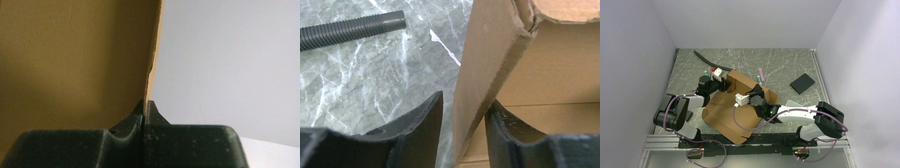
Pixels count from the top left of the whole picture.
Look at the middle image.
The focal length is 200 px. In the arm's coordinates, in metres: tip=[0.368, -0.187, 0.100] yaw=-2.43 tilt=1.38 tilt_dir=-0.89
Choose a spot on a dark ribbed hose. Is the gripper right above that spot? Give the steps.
Dark ribbed hose: at (338, 33)
Where the gripper would land: (463, 95)
Error right in the picture ≈ -0.141 m
Error up in the picture ≈ 0.090 m
Picture right, in the arm's axes = (cos(yaw), sin(yaw)) = (cos(-2.43), sin(-2.43)) = (-0.757, -0.653)
Picture up, in the arm's axes = (-sin(yaw), cos(yaw)) = (0.653, -0.757)
Move = error right × picture right + error up × picture up = -0.141 × (-0.757, -0.653) + 0.090 × (0.653, -0.757) = (0.166, 0.024) m
Goal = tip + move = (0.368, -0.187) + (0.166, 0.024) = (0.534, -0.163) m
Length of the move = √(0.166² + 0.024²) = 0.168 m
Lined up (within 0.02 m)? 0.168 ≥ 0.02, so no
